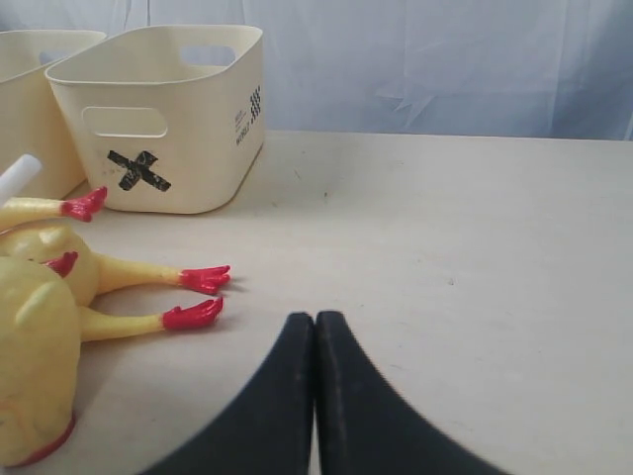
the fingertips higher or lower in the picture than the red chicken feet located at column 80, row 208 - lower
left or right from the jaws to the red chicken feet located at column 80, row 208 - left
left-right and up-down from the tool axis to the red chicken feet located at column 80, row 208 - 0.153 m left, 0.037 m down
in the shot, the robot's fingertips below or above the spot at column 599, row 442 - above
